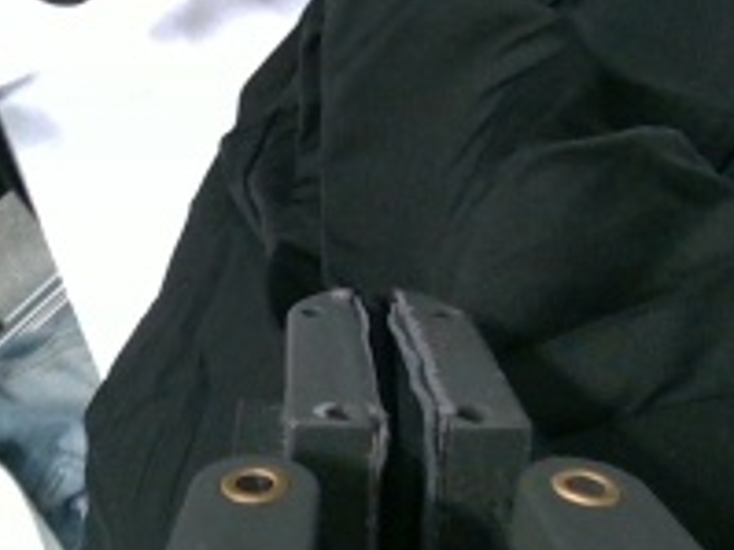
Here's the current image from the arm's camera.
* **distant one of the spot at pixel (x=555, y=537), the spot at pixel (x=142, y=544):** spot at pixel (x=142, y=544)
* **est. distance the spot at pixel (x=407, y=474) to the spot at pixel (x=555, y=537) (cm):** 2.4
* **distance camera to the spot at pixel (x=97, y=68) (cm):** 34.6
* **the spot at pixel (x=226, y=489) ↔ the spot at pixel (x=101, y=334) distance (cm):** 19.8
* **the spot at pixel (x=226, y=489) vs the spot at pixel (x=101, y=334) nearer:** spot at pixel (x=226, y=489)
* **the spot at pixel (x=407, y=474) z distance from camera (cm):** 8.7
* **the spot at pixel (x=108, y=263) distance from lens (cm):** 27.0
